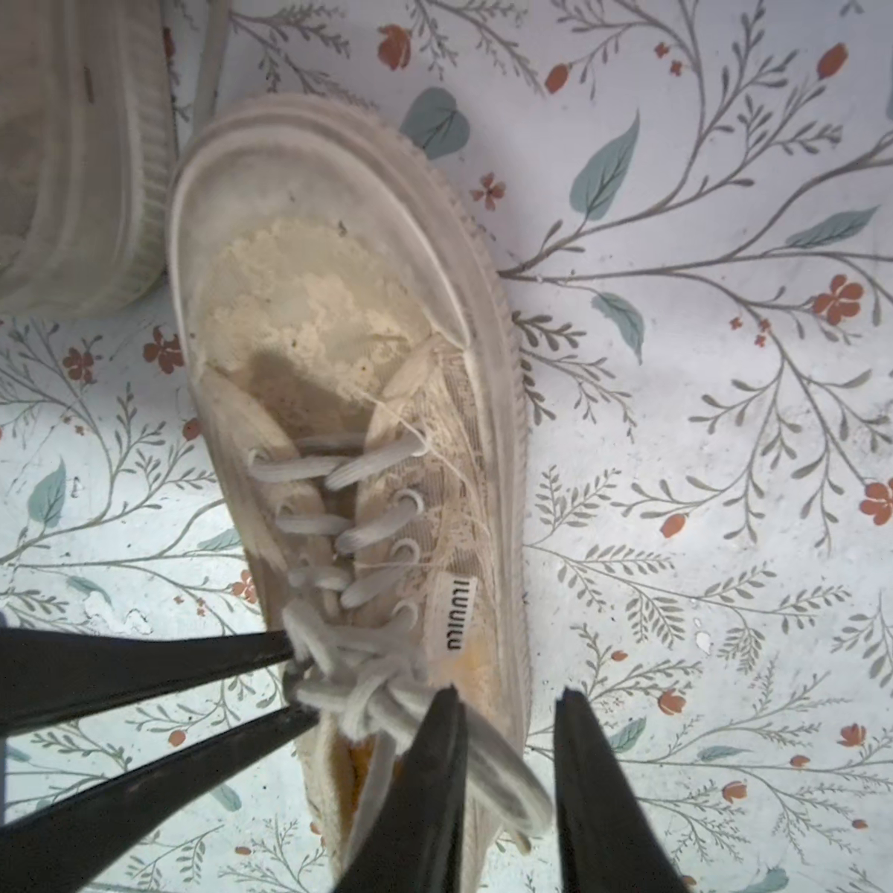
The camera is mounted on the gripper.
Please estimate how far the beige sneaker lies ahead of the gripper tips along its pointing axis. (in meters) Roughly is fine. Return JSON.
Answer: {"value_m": 0.08}
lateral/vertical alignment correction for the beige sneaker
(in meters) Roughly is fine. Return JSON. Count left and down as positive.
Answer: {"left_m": 0.05, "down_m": -0.05}
